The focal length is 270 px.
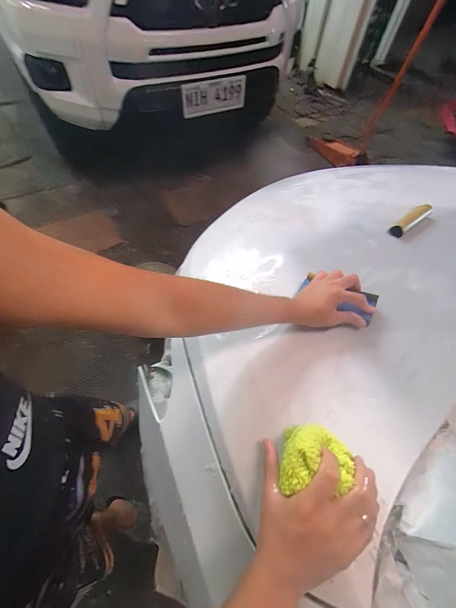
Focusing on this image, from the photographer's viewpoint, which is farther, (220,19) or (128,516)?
(220,19)

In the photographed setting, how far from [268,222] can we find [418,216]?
1.234ft

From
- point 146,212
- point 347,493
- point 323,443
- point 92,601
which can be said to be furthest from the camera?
point 146,212

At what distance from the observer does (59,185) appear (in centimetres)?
195.3

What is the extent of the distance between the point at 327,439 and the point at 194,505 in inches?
10.75

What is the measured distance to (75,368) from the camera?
1.33 m

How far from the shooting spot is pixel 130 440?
3.968 ft

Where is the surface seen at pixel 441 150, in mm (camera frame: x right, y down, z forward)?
(1527, -1100, 1899)

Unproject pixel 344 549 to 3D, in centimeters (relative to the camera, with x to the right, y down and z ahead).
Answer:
(12.2, 25.8, 27.9)

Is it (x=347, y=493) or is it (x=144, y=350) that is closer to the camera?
(x=347, y=493)

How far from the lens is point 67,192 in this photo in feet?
6.39

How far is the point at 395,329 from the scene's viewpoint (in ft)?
1.57

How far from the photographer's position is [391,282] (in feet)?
1.78

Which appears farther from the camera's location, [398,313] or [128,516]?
[128,516]

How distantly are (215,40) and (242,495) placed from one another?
1.70 m

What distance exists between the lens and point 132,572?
98.7 centimetres

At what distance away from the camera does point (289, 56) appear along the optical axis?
1.51 meters

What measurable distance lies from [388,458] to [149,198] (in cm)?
196.8

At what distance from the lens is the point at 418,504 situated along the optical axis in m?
0.33

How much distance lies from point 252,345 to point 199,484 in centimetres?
26.7

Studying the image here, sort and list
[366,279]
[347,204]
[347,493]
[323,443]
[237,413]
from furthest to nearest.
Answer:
[347,204] > [366,279] > [237,413] > [323,443] > [347,493]

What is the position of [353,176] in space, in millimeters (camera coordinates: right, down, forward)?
(414, -420, 874)

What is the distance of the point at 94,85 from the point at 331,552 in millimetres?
1870
